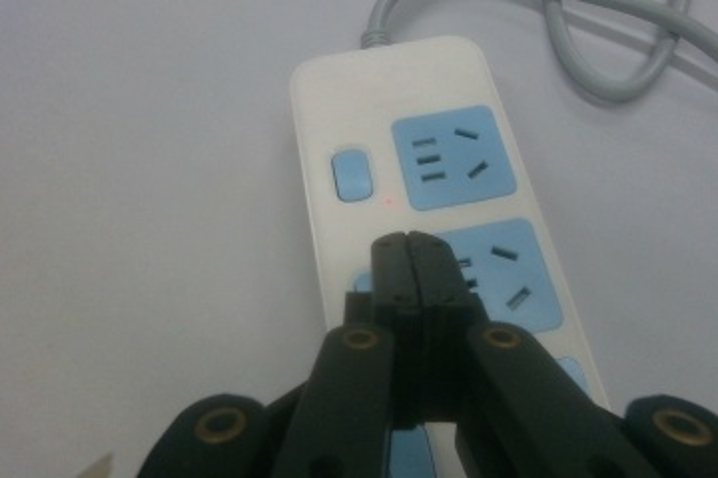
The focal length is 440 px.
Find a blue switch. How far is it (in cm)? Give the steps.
Position in the image: (350, 164)
Edges: (336, 178), (369, 172)
Size in pixels = √((369 - 336)² + (178 - 172)²) = 34 px
Physical size ≈ 1.1 cm
Depth = focal length · physical size / size in pixels = 440 · 1.1 / 34 = 14.2 cm
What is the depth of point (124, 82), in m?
0.189
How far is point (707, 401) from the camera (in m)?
0.140
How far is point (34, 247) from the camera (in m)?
0.164
